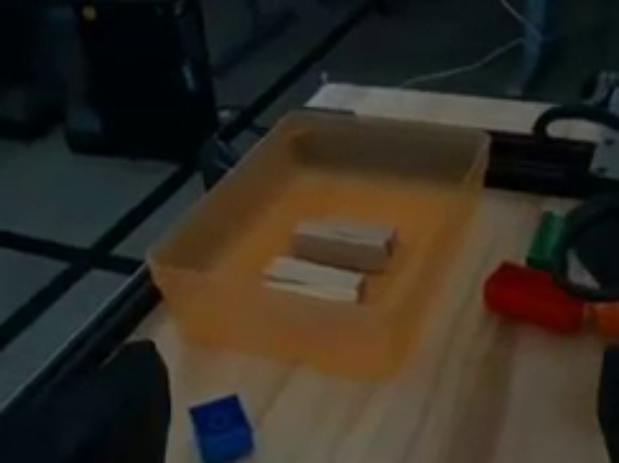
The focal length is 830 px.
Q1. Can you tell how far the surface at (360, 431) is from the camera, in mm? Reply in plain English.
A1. The camera is separated from the surface at (360, 431) by 503 millimetres.

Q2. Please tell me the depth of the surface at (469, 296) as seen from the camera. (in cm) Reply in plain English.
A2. The depth of the surface at (469, 296) is 60.6 centimetres.

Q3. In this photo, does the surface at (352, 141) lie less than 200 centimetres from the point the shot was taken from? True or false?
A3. True

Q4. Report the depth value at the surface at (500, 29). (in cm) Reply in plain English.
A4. The camera is separated from the surface at (500, 29) by 332.0 centimetres.

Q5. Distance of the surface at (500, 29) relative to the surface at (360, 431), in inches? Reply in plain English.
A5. The surface at (500, 29) lies at a distance from the surface at (360, 431) of about 120.5 inches.

